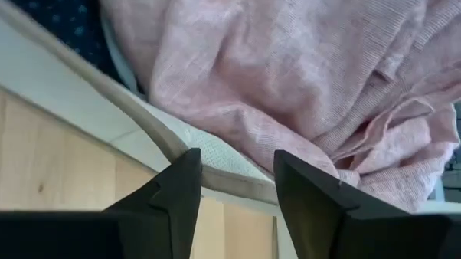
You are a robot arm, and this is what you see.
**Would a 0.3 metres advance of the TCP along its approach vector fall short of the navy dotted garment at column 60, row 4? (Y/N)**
N

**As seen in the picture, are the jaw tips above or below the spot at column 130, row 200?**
above

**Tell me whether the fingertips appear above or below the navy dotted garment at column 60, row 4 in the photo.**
below

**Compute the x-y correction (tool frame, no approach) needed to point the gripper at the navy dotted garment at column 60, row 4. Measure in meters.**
left 0.151, then up 0.077

